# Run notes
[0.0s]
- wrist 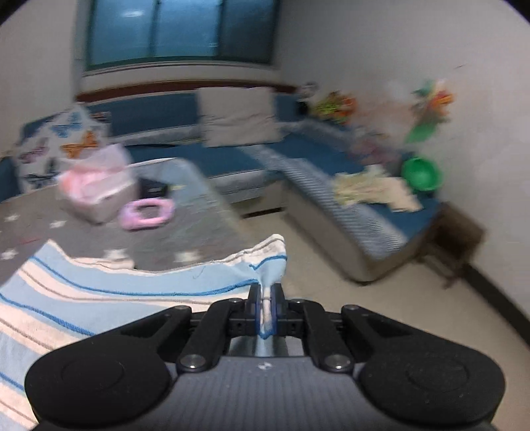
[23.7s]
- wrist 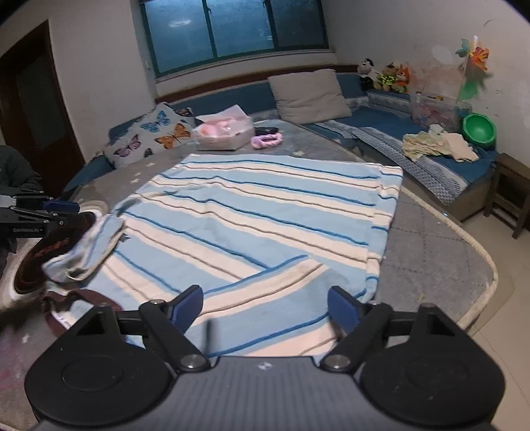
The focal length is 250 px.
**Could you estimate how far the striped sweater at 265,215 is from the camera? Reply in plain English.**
From the viewpoint of this photo, the striped sweater at 265,215 is 0.28 m away.

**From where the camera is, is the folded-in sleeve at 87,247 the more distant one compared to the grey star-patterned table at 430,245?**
Yes.

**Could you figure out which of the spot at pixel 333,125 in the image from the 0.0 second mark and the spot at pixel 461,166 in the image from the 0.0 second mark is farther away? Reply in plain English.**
Of the spot at pixel 333,125 in the image from the 0.0 second mark and the spot at pixel 461,166 in the image from the 0.0 second mark, the camera is farther from the spot at pixel 333,125 in the image from the 0.0 second mark.

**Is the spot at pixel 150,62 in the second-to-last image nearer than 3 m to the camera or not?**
Yes.

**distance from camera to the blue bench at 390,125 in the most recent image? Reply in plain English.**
The depth of the blue bench at 390,125 in the most recent image is 1.44 m.

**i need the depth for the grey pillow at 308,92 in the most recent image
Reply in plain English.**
The distance between the camera and the grey pillow at 308,92 in the most recent image comes out to 1.74 m.

